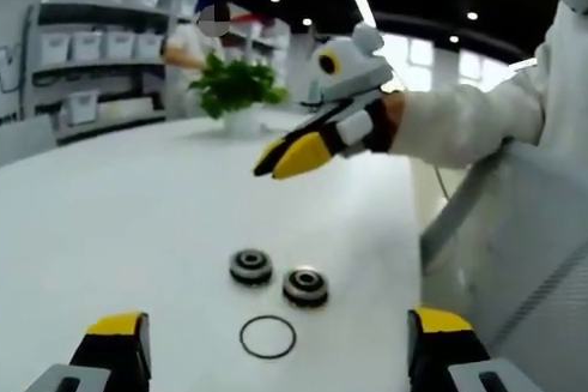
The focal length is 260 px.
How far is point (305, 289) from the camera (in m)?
0.209
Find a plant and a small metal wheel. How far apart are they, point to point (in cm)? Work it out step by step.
Plant: at (230, 86), depth ≈ 79.7 cm
Small metal wheel: at (249, 264), depth ≈ 23.3 cm
Gap across the image ≈ 44.6 cm
Depth gap = 79.7 - 23.3 = 56.4 cm
Total distance = √(gap across the image² + depth gap²) = √(44.6² + 56.4²) = 71.9 cm
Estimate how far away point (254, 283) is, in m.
0.230
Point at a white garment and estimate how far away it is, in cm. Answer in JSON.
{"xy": [456, 116], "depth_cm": 22.9}
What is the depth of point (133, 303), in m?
0.192
